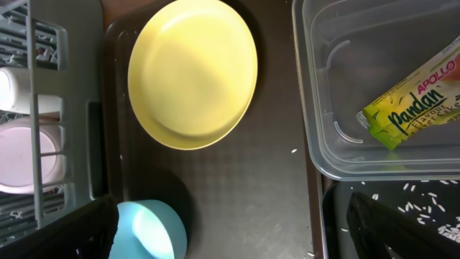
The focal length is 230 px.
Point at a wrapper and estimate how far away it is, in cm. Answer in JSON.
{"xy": [412, 93], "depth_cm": 19.5}
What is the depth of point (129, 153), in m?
0.351
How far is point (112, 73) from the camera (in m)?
0.360
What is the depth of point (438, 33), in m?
0.199
